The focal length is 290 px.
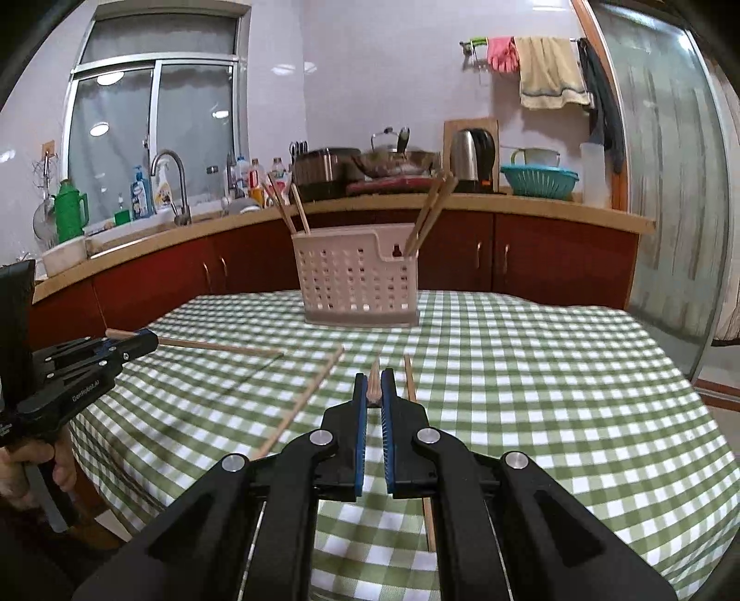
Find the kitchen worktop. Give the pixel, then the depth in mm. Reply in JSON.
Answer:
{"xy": [532, 204], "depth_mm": 526}

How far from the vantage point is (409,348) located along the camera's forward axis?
36.4 cm

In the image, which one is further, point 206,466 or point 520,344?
point 520,344

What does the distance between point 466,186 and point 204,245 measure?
834mm

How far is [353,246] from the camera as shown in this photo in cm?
38.0

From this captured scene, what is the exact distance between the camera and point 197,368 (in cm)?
34.0

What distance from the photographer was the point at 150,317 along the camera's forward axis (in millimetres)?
635

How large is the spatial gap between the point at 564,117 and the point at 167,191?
70.78 inches

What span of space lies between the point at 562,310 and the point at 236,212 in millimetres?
1125

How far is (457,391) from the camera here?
0.907ft

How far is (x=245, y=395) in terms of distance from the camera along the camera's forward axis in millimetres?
290

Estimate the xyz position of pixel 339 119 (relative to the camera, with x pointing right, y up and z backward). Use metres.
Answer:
(-0.188, 1.121, -1.372)

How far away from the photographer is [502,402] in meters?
0.250

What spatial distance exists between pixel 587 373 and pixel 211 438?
0.419 metres

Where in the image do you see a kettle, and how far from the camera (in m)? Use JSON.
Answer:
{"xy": [472, 155], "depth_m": 0.752}

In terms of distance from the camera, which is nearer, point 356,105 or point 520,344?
point 520,344

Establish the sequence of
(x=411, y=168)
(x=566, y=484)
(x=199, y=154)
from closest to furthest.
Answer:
(x=566, y=484) < (x=411, y=168) < (x=199, y=154)

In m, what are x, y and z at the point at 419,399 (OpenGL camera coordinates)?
(0.048, -0.087, -0.272)

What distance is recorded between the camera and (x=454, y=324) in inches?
16.35
